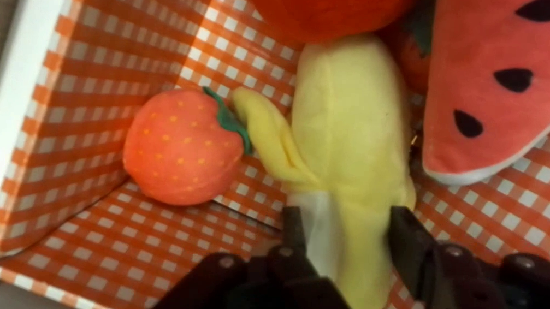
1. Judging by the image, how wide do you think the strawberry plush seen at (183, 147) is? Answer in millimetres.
roughly 54 millimetres
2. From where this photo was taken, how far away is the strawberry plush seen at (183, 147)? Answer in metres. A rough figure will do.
Somewhere near 0.17 metres.
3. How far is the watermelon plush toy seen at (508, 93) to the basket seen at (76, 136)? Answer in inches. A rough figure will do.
I get 6 inches.
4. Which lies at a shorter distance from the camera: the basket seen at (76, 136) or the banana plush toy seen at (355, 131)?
That would be the basket.
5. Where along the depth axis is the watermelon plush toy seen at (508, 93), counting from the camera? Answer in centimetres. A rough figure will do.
Roughly 13 centimetres from the viewpoint.
